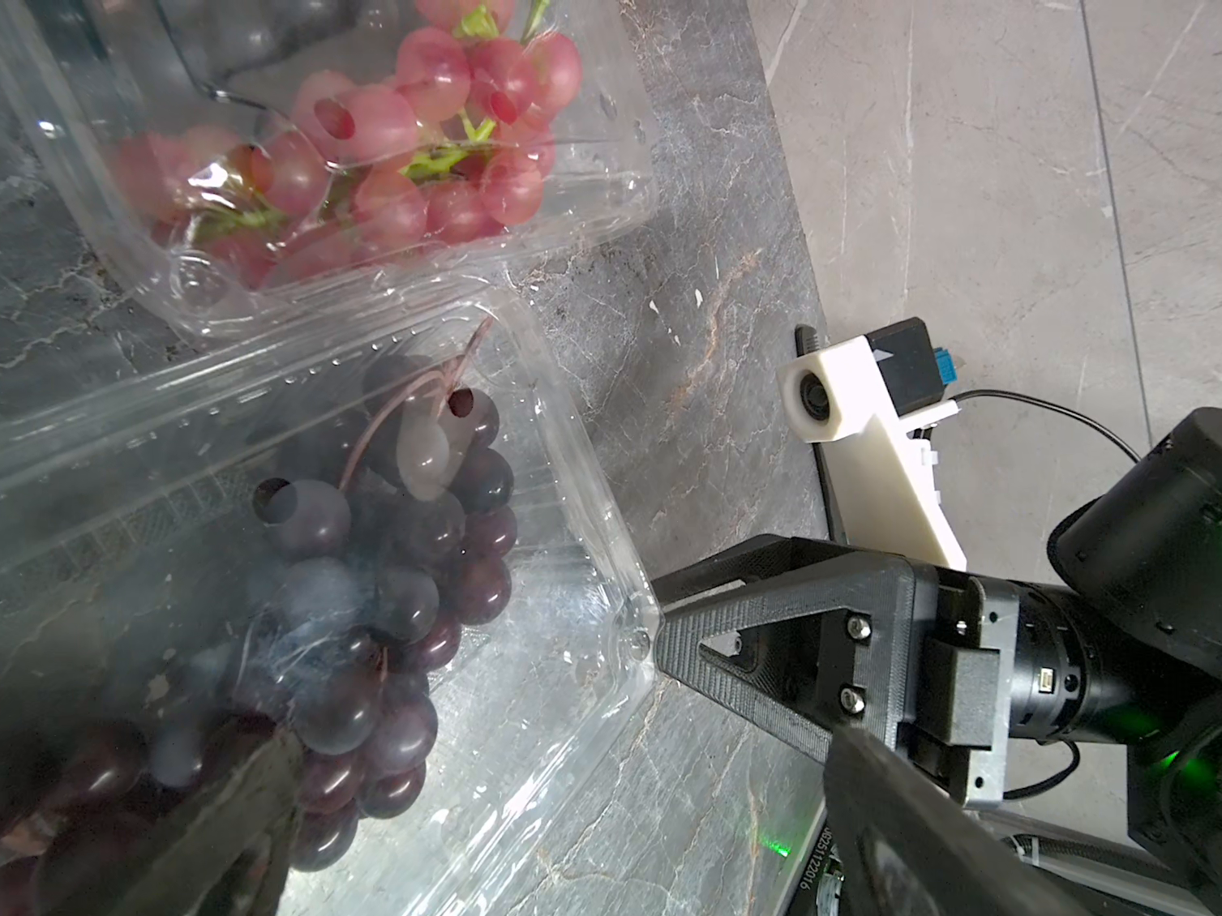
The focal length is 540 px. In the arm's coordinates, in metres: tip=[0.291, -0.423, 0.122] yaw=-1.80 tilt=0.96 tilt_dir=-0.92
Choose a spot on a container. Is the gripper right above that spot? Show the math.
Container: at (407, 136)
Where the gripper would land: (343, 694)
Offset right in the picture ≈ -0.019 m (measured parallel to the ground, though from here the point appears right of the landing spot)
Offset up in the picture ≈ 0.134 m
Picture right, in the arm's axes = (cos(yaw), sin(yaw)) = (cos(-1.80), sin(-1.80)) = (-0.227, -0.974)
Picture up, in the arm's axes = (-sin(yaw), cos(yaw)) = (0.974, -0.227)
Move = offset right · picture right + offset up · picture up = -0.019 · (-0.227, -0.974) + 0.134 · (0.974, -0.227) = (0.135, -0.012) m
New position = tip + move = (0.291, -0.423) + (0.135, -0.012) = (0.426, -0.435) m
Length of the move = √(0.135² + (-0.012)²) = 0.136 m
Lined up (within 0.02 m)? 0.136 ≥ 0.02, so no
